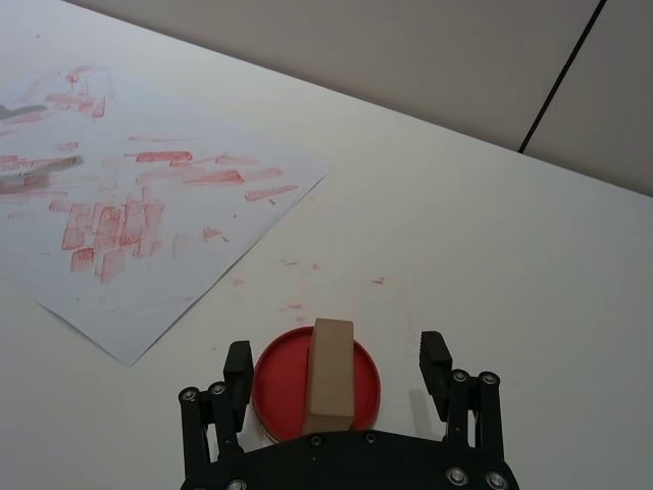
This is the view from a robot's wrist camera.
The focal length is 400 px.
- Measure how far point 404,168 and the stamp seen at 332,377 are from each other.
- Approximately 232 mm.
- How far away does the white table seen at 480,235 sit from the point where this was shot?
- Approximately 303 mm.
- whether point 404,168 is farther from the viewer than the stamp seen at 332,377
Return a boolean.
- True
- Relative to the camera, is point 538,368 nearer than point 108,40? Return a boolean.
- True
- How far back is point 73,182 relative to point 28,404, as seen by the camera?
- Approximately 103 mm.
- Quick one: depth of point 231,363?
- Approximately 159 mm.
- Let me know the depth of point 57,52.
- Approximately 414 mm.
